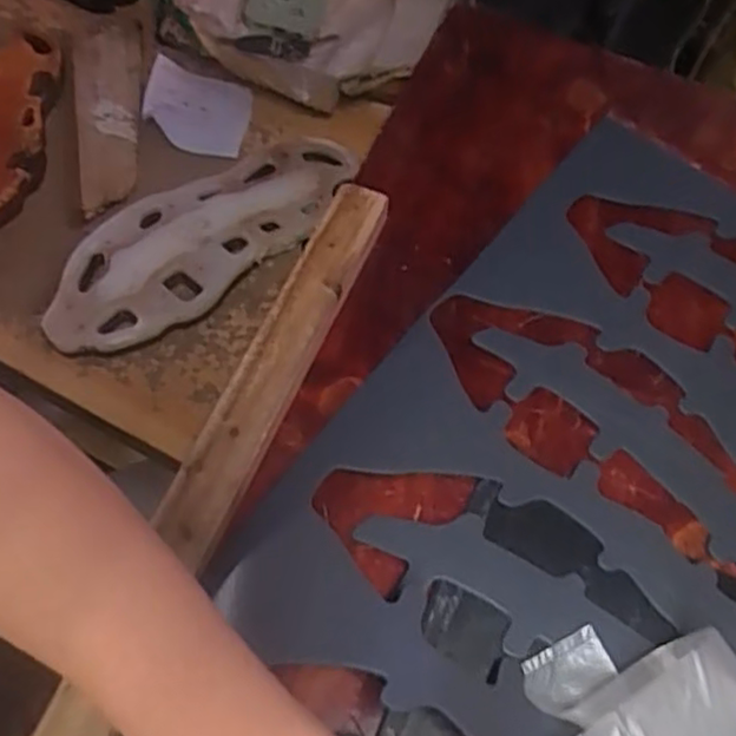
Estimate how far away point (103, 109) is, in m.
0.708
